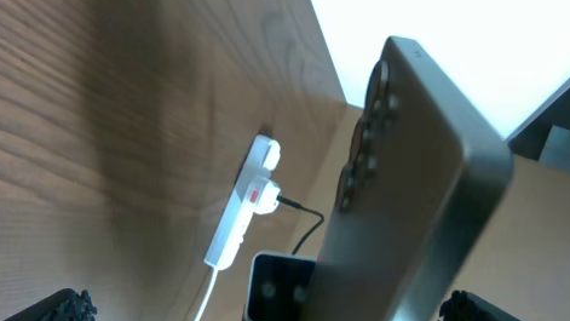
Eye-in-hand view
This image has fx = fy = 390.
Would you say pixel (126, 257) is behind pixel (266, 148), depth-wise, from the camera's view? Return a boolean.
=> false
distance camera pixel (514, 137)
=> ~33.6 inches
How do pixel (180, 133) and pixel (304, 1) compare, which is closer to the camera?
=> pixel (180, 133)
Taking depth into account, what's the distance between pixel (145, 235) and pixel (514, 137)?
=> ~30.9 inches
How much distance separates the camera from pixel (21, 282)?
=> ~11.3 inches
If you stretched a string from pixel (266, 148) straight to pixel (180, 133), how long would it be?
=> ~7.4 inches
